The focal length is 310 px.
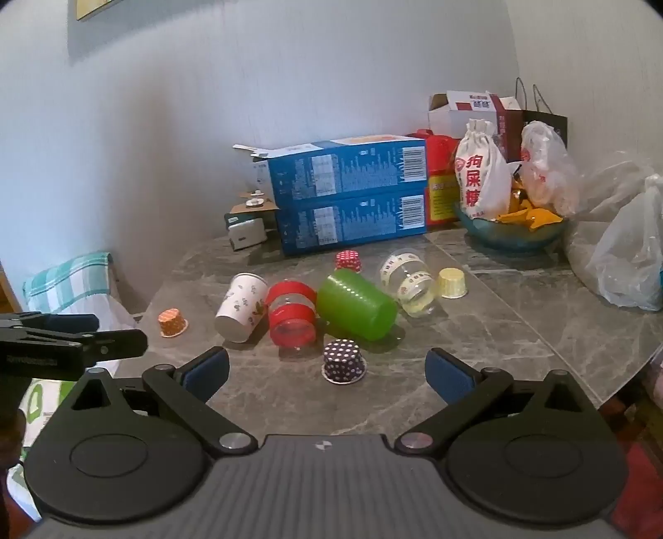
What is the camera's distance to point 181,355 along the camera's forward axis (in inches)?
15.44

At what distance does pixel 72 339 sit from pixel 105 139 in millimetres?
832

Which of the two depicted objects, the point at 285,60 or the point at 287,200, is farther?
the point at 285,60

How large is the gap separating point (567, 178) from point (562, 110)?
1.656 ft

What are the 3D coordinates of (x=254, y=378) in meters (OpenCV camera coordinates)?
(-0.083, 0.120, 0.339)

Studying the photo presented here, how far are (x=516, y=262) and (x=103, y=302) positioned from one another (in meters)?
1.00

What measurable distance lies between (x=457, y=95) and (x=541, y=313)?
2.024 ft

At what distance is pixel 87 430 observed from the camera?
0.05 m

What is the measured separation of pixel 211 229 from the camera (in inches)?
32.46

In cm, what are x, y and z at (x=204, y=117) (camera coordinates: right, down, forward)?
(-32.0, -41.5, 69.2)

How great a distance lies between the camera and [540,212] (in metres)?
0.42

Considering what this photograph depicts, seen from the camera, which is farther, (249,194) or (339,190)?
(249,194)

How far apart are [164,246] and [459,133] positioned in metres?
0.88

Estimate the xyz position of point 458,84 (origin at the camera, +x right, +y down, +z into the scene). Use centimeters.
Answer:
(40.0, -57.7, 74.0)

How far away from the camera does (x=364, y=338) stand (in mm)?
374

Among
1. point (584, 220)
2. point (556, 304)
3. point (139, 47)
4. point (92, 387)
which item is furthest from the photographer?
point (139, 47)

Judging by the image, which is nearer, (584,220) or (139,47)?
(584,220)

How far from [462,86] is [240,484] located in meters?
1.02

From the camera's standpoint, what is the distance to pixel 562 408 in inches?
2.50

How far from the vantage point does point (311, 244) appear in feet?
2.04

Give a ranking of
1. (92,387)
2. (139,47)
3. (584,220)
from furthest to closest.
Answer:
(139,47)
(584,220)
(92,387)

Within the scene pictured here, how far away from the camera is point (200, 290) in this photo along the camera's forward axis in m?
0.56

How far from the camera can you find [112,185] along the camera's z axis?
2.338ft
